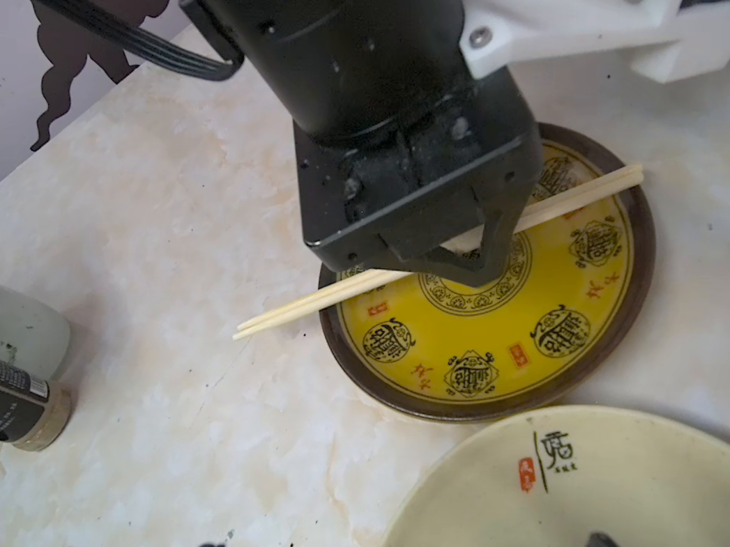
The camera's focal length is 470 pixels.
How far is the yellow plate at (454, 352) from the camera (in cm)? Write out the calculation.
Physical size ≈ 12.4 cm
Opposite edges: (359, 385), (652, 270)
Size in pixels = √((652 − 359)² + (385 − 270)²) = 315 px
Distance from the camera = focal length × physical size / size in pixels = 470 × 12.4 / 315 = 18.5 cm
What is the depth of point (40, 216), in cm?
42.1
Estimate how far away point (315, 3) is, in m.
0.10
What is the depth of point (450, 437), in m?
0.19
